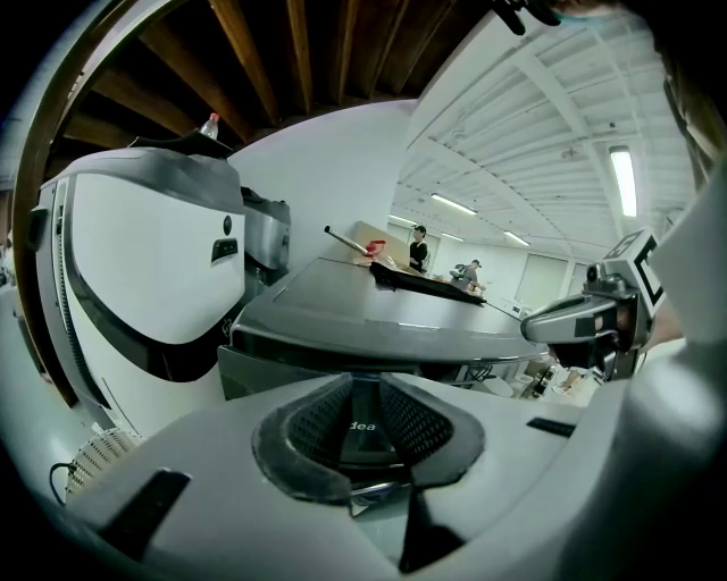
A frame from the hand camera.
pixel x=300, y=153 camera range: 112 cm
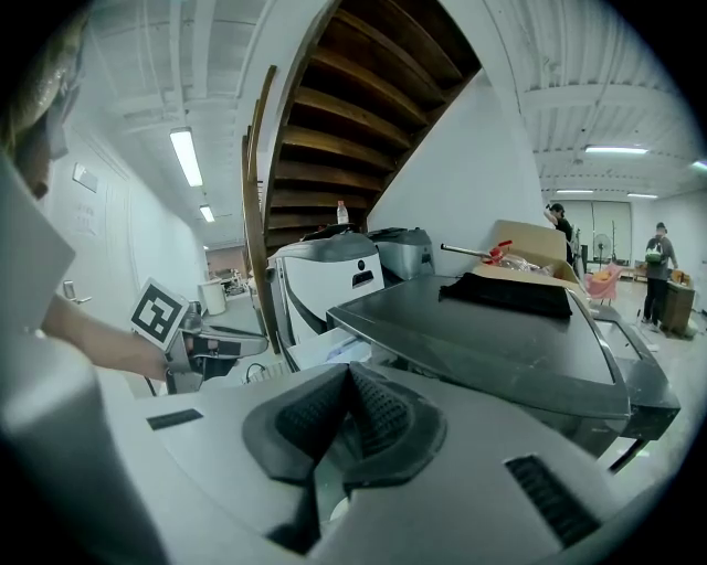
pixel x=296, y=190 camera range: 136 cm
